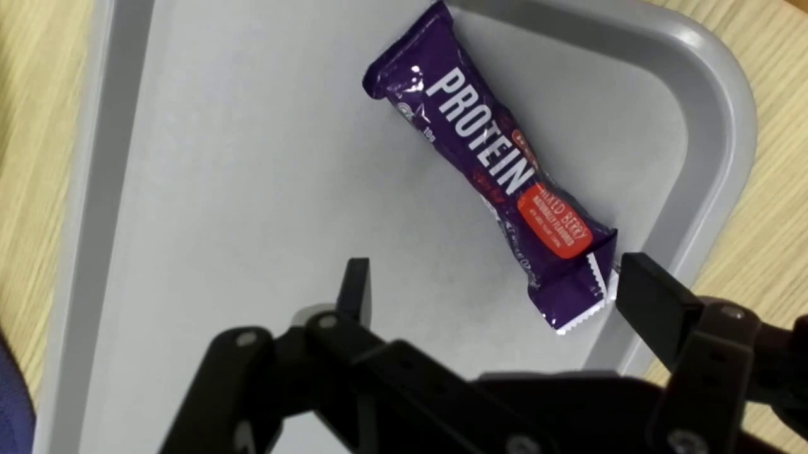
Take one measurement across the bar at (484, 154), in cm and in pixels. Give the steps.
Physical size ~ 14.7 cm
Edge pixels: (398, 39), (598, 307)
Size in pixels = sqrt((598 - 398)**2 + (307 - 39)**2) = 334 px
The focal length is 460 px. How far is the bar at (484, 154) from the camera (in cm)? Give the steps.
Distance = focal length * physical size / size in pixels = 460 * 14.7 / 334 = 20.2 cm
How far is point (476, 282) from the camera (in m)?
0.233
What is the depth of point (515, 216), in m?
0.196
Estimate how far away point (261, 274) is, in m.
0.255
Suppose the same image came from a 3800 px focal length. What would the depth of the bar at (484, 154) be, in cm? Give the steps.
Distance = focal length * physical size / size in pixels = 3800 * 14.7 / 334 = 167.2 cm
